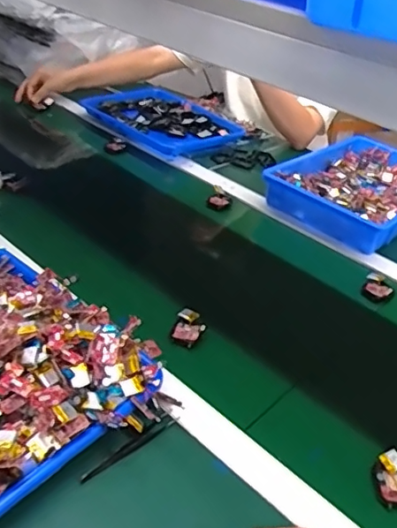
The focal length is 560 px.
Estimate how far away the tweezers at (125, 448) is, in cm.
55.4
